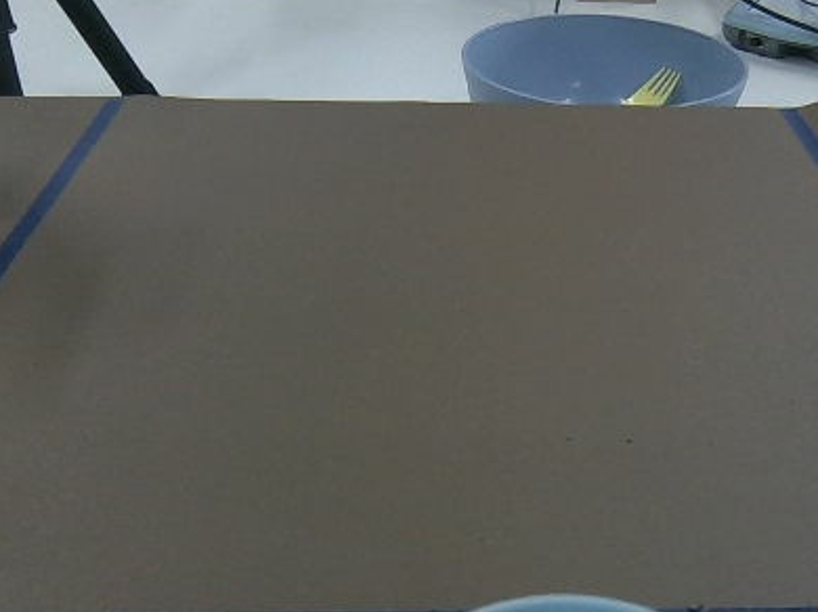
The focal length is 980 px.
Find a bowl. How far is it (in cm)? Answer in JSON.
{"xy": [571, 57], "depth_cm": 74.1}
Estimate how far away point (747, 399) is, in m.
0.364
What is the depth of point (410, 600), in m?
0.284
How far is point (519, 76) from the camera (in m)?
0.720
